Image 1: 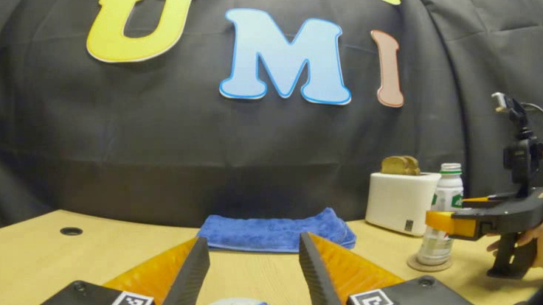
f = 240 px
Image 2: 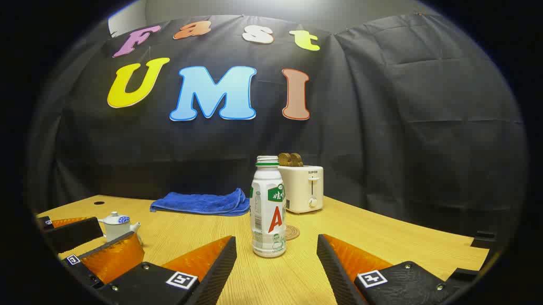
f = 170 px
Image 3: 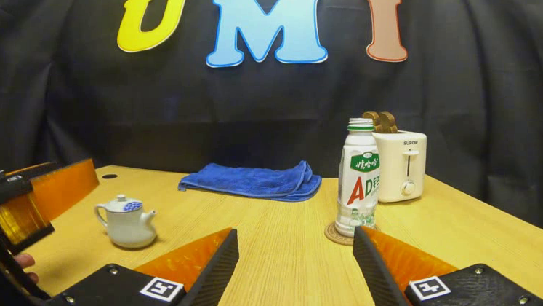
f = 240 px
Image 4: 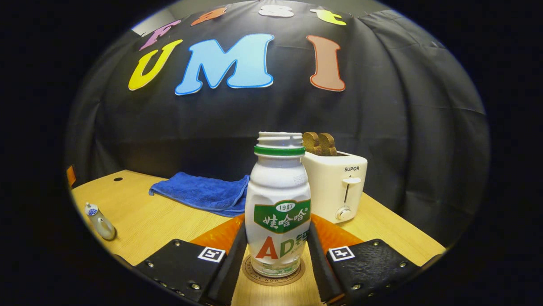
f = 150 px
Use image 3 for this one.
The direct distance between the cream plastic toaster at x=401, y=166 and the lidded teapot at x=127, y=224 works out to 19.6 in.
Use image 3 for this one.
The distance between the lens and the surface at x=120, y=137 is 28.2 in.
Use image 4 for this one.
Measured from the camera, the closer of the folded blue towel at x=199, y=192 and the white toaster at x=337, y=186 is the white toaster.
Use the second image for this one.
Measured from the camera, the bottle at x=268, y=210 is 10.1 in away.
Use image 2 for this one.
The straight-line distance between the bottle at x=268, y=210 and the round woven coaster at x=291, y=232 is 6.5 in.
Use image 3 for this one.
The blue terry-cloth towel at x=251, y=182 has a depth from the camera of 22.2 in.
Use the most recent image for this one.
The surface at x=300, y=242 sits 3.9 in from the camera.
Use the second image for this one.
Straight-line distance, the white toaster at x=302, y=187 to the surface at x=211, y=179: 14.5 in.
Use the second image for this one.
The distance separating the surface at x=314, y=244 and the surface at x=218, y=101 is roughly 25.9 in.
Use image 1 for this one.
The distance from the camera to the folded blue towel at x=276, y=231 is 20.5 in.
